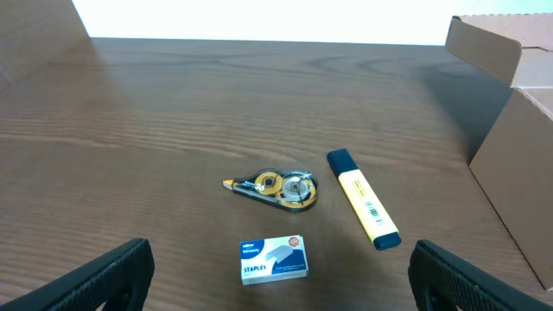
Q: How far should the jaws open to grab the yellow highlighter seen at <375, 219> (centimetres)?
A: 2.5 centimetres
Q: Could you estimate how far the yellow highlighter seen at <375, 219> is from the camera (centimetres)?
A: 24.7 centimetres
